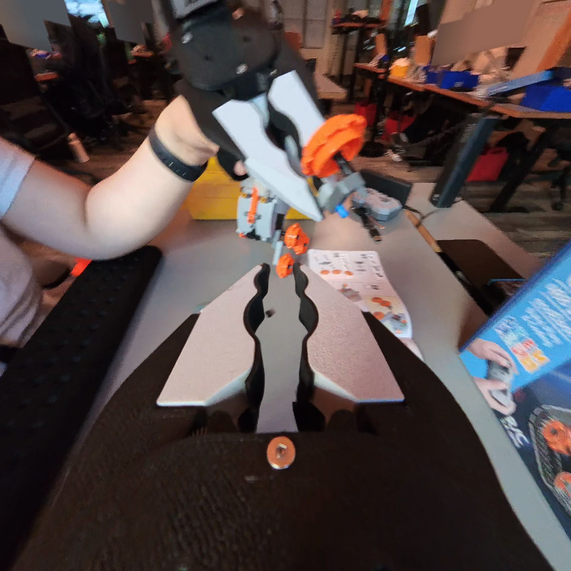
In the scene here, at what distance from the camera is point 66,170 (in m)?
2.200

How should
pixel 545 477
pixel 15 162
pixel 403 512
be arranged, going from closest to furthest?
pixel 403 512, pixel 545 477, pixel 15 162

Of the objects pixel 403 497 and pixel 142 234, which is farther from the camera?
pixel 142 234

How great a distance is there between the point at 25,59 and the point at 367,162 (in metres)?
2.971

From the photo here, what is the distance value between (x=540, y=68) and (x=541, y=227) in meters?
1.683

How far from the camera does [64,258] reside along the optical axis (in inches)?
23.34

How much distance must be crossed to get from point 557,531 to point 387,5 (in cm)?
689.6

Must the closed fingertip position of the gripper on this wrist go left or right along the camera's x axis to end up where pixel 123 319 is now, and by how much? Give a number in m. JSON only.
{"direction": "left", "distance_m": 0.207}

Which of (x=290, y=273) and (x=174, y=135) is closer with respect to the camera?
(x=174, y=135)

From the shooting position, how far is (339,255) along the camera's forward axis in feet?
1.420

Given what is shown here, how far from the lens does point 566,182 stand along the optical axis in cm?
210.8

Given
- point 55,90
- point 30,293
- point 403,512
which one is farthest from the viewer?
point 55,90

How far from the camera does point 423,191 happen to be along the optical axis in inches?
25.04

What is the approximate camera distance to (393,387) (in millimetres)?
67

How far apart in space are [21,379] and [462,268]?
0.619 metres

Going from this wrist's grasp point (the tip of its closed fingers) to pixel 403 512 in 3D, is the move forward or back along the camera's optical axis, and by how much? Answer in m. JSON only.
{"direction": "back", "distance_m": 0.111}

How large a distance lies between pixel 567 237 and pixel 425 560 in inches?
109.04

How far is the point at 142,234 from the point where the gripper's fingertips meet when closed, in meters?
0.274

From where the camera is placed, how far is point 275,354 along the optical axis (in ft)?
0.968

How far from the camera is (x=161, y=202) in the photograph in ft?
1.002

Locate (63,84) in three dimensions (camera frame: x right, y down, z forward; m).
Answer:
(-2.229, -2.023, 2.405)

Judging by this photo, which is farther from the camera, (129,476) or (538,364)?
(538,364)

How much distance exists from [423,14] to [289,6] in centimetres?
418.2

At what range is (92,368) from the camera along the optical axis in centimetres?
25.7

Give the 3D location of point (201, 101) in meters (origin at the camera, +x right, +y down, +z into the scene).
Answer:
(-0.057, -0.125, 0.162)

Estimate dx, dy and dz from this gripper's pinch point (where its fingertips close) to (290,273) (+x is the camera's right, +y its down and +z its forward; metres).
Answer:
(0.009, -0.006, 0.242)

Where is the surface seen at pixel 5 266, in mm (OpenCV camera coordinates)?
(-331, -22, 283)
